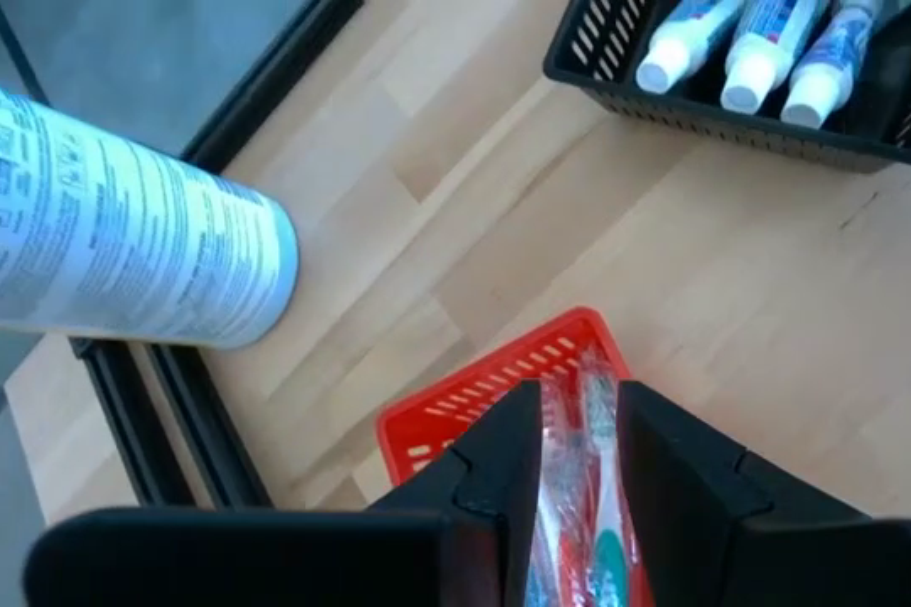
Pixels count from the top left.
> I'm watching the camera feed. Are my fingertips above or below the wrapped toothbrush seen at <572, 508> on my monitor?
The fingertips appear above the wrapped toothbrush seen at <572, 508> in the frame.
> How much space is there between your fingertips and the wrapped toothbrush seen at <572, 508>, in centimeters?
Close to 12.5 cm.
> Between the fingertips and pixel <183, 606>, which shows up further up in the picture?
The fingertips are further up in the picture.
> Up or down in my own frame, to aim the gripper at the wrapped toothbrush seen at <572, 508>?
Move down.
